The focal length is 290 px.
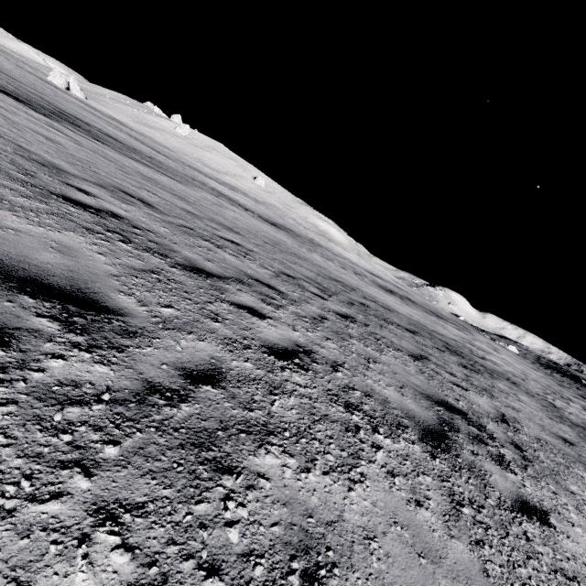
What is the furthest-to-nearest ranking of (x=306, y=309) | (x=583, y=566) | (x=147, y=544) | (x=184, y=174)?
1. (x=184, y=174)
2. (x=306, y=309)
3. (x=583, y=566)
4. (x=147, y=544)

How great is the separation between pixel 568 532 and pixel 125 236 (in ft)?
22.2

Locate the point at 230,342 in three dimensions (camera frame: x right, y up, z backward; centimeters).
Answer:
(-68, -54, -318)

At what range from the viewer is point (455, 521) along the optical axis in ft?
7.97

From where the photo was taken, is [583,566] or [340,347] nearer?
[583,566]

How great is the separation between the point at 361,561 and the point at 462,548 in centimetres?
109

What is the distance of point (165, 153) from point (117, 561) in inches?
2067

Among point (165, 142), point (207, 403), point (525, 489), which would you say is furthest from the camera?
point (165, 142)

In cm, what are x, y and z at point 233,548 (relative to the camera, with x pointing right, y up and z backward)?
(-28, -121, -140)

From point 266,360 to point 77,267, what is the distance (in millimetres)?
2146

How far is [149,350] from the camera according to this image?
238 cm

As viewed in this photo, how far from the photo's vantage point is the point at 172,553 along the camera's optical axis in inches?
49.3

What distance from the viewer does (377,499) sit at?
7.18ft

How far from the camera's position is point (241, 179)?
248 ft

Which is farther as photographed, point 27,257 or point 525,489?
point 525,489

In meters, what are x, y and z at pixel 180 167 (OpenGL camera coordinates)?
(-13.96, 15.67, -36.47)

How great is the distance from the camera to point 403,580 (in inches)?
66.9

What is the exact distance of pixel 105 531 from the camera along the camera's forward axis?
47.3 inches

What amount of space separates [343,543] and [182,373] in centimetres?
157

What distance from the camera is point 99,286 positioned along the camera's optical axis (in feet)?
9.33

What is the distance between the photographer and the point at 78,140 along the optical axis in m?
11.4

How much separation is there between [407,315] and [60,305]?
55.3 feet

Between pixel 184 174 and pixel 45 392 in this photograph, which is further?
pixel 184 174
